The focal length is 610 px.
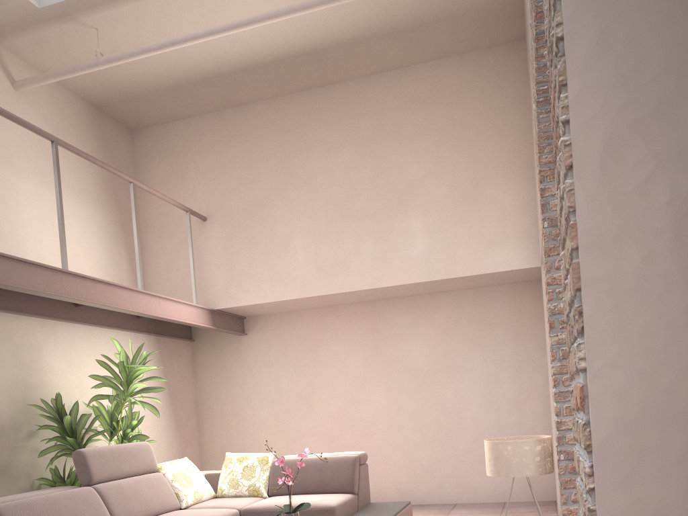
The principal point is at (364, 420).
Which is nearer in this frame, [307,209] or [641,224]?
[641,224]

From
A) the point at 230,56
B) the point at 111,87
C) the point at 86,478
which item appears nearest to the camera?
the point at 86,478

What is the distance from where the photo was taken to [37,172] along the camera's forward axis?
17.3ft

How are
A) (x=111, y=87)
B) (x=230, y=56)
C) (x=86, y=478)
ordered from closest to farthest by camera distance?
(x=86, y=478)
(x=230, y=56)
(x=111, y=87)

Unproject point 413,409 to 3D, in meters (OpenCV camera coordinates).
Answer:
(0.53, -0.12, 6.55)

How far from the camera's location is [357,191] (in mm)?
5925

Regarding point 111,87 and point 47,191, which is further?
point 111,87

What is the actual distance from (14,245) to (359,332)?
331 centimetres

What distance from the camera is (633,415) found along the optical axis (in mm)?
1118

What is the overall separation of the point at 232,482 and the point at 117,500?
3.94 feet

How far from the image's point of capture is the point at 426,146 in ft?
18.8

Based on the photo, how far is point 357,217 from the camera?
5935 mm

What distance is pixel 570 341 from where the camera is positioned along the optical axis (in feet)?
4.53

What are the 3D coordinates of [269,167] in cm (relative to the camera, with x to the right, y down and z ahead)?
(-96, -256, 617)

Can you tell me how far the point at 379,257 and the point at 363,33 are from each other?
1.86 meters

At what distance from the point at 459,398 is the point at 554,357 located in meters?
3.15

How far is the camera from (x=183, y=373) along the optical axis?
277 inches

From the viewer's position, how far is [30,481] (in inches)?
191

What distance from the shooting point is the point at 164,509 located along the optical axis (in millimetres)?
4662

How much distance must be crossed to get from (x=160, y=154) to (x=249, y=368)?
245cm

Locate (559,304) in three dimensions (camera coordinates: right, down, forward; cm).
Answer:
(104, -62, 325)

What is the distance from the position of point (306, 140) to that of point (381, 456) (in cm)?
332
